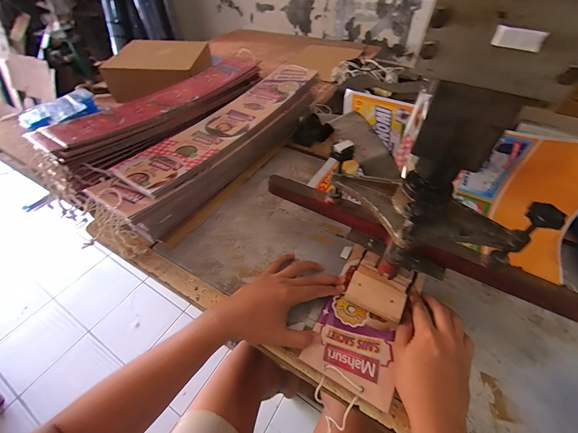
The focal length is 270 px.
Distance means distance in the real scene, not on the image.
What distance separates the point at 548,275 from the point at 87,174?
2.896ft

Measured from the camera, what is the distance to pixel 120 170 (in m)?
0.489

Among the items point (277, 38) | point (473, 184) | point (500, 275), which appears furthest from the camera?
point (277, 38)

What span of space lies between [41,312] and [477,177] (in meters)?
1.943

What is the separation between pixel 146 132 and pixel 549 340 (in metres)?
0.786

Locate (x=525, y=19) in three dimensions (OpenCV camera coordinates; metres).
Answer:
(0.164, -0.137, 0.185)

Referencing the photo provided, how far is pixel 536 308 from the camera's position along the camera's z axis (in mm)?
414

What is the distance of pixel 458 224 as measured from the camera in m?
0.344

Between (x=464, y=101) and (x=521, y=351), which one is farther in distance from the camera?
(x=521, y=351)

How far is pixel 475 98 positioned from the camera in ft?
0.773

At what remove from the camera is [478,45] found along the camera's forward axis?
0.204m

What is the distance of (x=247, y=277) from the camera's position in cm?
44.9

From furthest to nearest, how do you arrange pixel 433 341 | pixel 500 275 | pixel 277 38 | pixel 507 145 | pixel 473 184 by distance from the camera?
pixel 277 38 → pixel 473 184 → pixel 507 145 → pixel 500 275 → pixel 433 341

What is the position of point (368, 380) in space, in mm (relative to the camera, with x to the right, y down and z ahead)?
(103, 212, 344)

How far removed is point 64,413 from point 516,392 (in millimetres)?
576

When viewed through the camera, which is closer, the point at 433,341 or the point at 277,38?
the point at 433,341

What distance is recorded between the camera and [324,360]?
36.0 centimetres

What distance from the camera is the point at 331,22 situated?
157.7cm

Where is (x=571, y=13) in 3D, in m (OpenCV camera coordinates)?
(0.182, -0.130, 0.171)

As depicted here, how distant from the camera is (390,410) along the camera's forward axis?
0.329 meters

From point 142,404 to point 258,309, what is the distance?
0.192m

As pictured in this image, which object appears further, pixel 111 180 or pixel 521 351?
pixel 111 180

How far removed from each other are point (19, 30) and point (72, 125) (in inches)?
88.49
